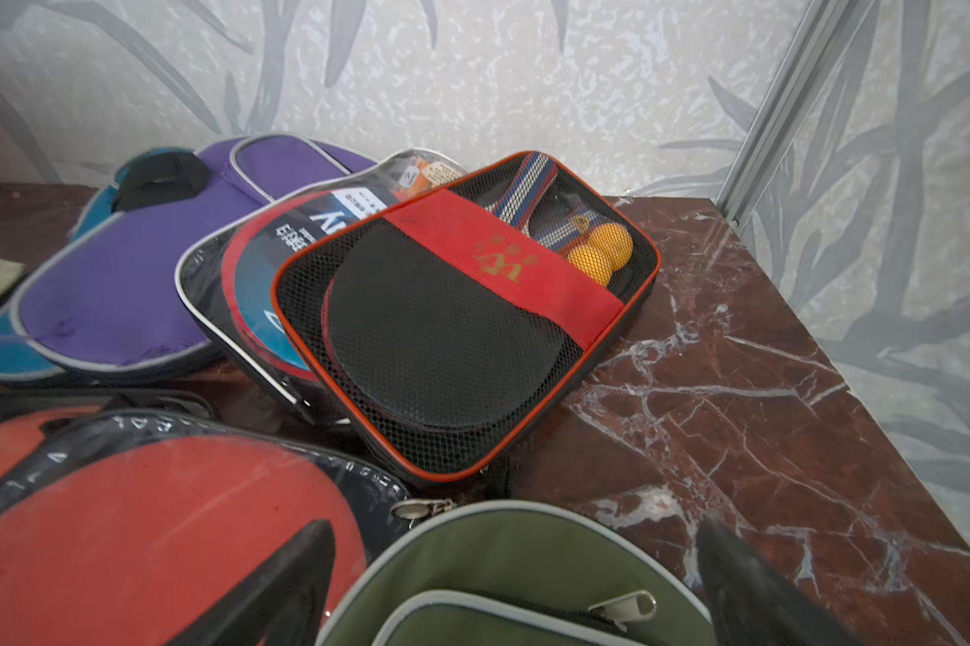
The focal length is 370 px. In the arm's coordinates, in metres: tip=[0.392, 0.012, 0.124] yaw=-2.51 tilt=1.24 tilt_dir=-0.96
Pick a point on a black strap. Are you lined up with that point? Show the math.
Black strap: pixel (165, 178)
Where the gripper would land, going straight down: (504, 601)
Offset right in the image ≈ -0.264 m
Offset up in the image ≈ 0.238 m
Image right, in the arm's axes = (cos(yaw), sin(yaw)) = (cos(-2.51), sin(-2.51)) = (-0.807, -0.590)
Image up, in the arm's axes = (-sin(yaw), cos(yaw)) = (0.590, -0.807)
Move = offset right * image right + offset up * image up = -0.264 * (-0.807, -0.590) + 0.238 * (0.590, -0.807) = (0.353, -0.036) m
New position = tip + move = (0.392, 0.012) + (0.353, -0.036) = (0.745, -0.024) m
Distance to move = sqrt(0.353^2 + (-0.036)^2) = 0.355 m
Lined up (within 0.02 m)? 0.355 >= 0.02, so no
